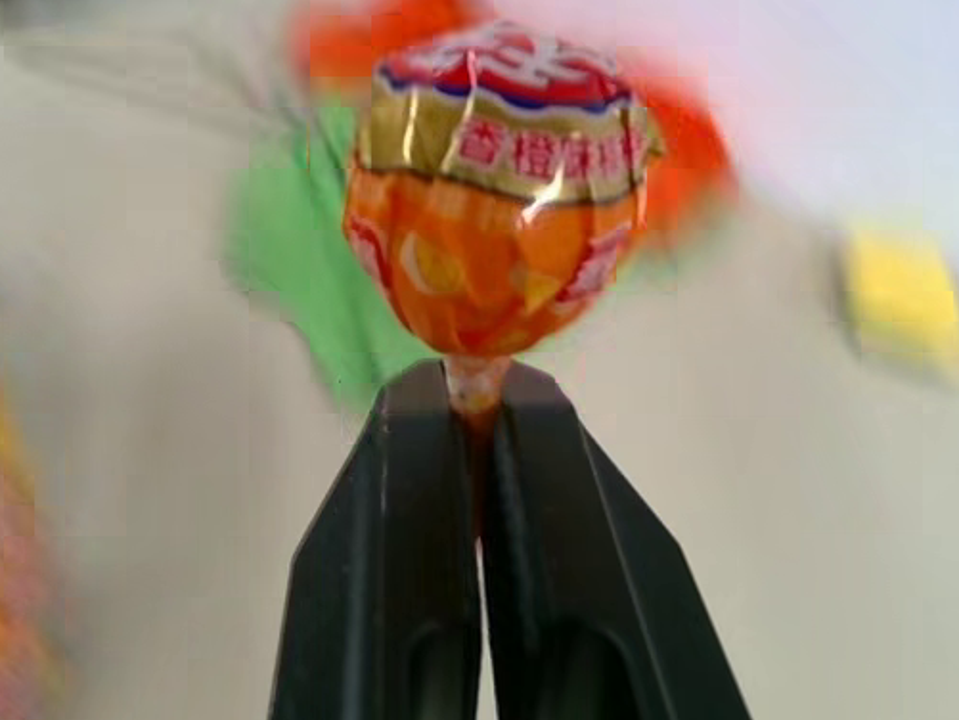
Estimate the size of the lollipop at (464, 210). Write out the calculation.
Physical span ≈ 3.4 cm
Endpoints: (389, 302), (595, 52)
Span in pixels = √((595 - 389)² + (302 - 52)²) = 324 px
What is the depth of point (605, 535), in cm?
6.6
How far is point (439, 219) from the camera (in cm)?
7.1
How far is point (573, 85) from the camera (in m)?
0.074
